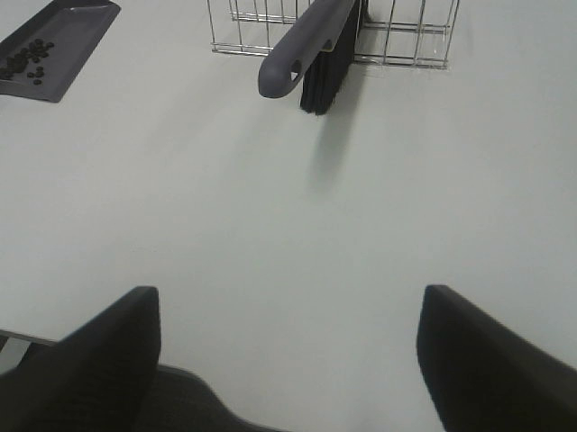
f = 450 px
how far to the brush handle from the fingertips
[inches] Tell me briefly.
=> Measured from the fingertips, the brush handle is 12.2 inches away.
